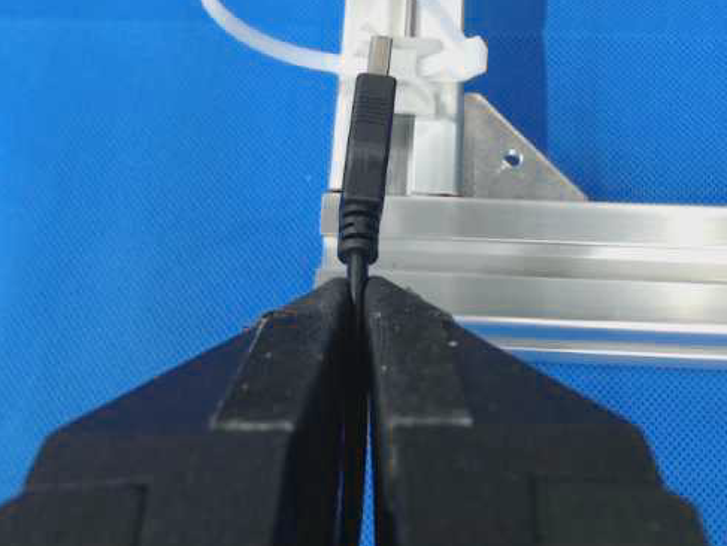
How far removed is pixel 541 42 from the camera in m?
0.27

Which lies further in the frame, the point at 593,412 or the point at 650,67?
the point at 650,67

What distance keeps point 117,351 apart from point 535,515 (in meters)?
0.19

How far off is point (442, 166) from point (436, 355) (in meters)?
0.12

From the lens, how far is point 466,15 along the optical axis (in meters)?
0.27

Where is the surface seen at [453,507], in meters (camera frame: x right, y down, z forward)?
(0.007, 0.017, 0.071)

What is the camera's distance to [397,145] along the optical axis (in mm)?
230

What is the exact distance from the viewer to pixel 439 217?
8.61 inches

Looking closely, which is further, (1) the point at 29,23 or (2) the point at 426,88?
(1) the point at 29,23

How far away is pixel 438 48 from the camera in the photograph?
230mm

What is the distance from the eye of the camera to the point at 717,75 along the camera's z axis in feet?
0.85

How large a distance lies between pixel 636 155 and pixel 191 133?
119 mm

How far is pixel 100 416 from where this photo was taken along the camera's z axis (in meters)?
0.08

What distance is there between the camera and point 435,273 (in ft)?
0.70

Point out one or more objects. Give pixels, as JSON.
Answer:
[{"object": "wire", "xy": [366, 161]}]

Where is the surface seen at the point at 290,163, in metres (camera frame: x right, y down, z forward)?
(-0.020, -0.029, 0.259)

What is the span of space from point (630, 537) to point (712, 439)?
168 millimetres

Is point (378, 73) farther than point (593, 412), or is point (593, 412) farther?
point (378, 73)
